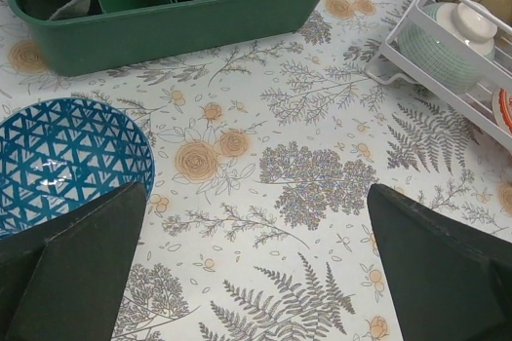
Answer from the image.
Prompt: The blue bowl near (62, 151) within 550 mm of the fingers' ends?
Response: Yep.

